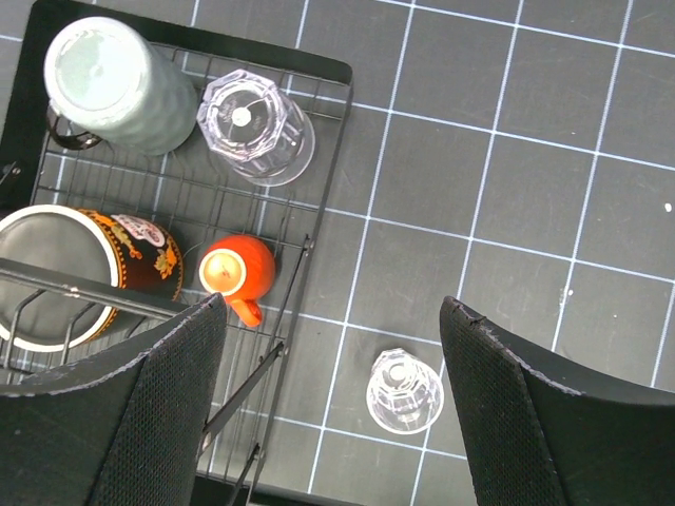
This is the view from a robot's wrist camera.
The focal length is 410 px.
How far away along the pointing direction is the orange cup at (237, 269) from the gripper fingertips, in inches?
4.7 in
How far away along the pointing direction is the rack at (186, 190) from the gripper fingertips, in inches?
9.1 in
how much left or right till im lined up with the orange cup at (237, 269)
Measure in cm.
7.9 cm left
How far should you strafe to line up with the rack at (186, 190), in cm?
15.3 cm left
